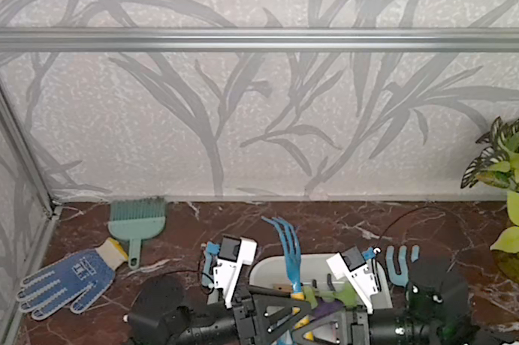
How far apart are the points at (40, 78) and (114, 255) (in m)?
0.362
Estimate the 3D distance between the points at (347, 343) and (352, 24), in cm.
57.8
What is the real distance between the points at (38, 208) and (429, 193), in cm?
88.4
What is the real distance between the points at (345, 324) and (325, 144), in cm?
56.1
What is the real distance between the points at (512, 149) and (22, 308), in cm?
96.5
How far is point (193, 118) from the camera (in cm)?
111.5
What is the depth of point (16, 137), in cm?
109.5
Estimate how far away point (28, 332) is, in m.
1.023
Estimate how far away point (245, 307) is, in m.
0.707
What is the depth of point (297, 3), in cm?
93.7
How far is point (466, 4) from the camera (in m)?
0.939
